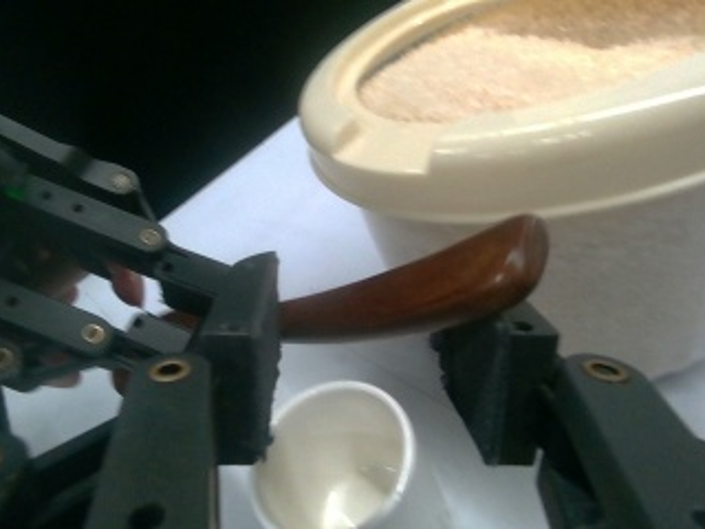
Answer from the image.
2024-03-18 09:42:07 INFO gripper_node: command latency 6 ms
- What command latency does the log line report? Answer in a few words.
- 6 ms
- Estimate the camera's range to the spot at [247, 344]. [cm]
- Somewhere near 7.2cm.
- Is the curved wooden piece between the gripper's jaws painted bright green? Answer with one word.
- No
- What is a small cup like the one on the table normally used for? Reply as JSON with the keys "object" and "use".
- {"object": "small cup", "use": "holding a drink or a small amount of something"}
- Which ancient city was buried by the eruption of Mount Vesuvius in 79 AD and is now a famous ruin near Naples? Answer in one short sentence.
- The city was Pompeii.
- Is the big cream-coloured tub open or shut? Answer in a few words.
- It is open.
